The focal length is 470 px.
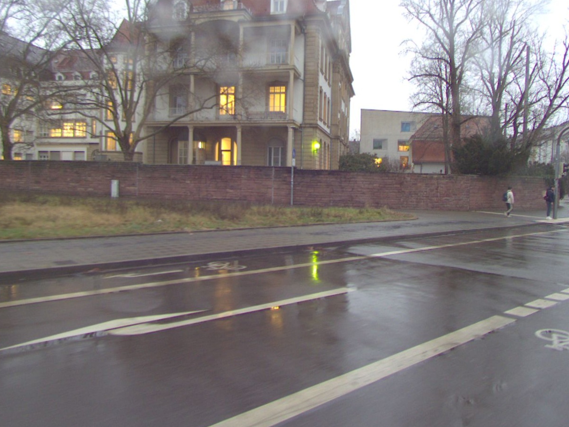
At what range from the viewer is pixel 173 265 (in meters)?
8.99

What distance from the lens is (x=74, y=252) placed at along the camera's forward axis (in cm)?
910

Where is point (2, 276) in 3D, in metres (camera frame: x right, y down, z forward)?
(-4.52, 0.97, 7.32)

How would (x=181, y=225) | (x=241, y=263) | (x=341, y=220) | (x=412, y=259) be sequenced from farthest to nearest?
(x=341, y=220) > (x=181, y=225) > (x=412, y=259) > (x=241, y=263)

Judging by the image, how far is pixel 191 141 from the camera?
40.1 metres

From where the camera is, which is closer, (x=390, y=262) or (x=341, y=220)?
(x=390, y=262)

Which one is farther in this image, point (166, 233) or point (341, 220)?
point (341, 220)

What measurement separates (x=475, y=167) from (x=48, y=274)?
28.8m

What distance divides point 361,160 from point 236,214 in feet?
47.4

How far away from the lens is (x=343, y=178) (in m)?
28.9

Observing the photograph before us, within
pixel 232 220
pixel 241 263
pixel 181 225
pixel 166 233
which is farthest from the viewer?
pixel 232 220

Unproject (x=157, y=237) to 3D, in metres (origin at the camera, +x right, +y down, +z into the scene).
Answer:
(-3.19, 0.58, 11.59)

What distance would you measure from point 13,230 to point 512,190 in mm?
25368

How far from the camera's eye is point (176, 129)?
43.4 m

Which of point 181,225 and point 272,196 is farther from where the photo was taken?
point 272,196

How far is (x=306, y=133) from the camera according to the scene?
40.8 metres

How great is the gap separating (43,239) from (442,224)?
569 inches

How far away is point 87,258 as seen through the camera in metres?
8.61

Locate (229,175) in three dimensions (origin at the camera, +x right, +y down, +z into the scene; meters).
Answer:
(-3.46, -2.31, 29.12)

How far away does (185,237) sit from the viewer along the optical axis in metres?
12.0

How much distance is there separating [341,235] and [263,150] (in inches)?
1136

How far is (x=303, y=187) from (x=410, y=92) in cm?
1605

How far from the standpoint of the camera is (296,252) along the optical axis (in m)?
11.6
